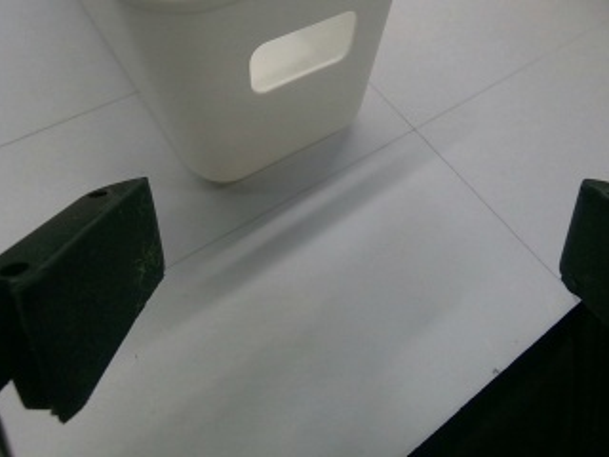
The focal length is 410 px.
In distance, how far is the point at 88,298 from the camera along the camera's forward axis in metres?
0.070

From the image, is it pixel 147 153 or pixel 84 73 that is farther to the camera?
pixel 84 73

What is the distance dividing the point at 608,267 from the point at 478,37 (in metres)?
0.209

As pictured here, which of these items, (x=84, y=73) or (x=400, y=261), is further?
(x=84, y=73)

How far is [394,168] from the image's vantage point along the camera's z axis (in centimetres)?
19.4

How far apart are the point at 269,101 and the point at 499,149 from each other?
0.123 meters

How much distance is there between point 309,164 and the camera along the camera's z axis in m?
0.195

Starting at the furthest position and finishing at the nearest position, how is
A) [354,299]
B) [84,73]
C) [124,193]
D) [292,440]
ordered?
1. [84,73]
2. [354,299]
3. [292,440]
4. [124,193]

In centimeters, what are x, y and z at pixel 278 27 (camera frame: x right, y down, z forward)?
(-0.7, -5.9, 12.1)

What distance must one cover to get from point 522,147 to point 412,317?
110 mm

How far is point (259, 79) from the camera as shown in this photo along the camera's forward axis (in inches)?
8.38

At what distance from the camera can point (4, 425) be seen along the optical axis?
141 millimetres

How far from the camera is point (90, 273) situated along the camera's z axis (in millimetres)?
71

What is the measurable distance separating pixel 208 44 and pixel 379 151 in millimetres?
106

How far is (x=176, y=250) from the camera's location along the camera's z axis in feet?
0.570

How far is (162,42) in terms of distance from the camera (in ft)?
0.368

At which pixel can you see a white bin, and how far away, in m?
(246, 77), 0.131 m

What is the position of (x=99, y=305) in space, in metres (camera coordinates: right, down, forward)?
(-0.035, 0.013, 0.073)
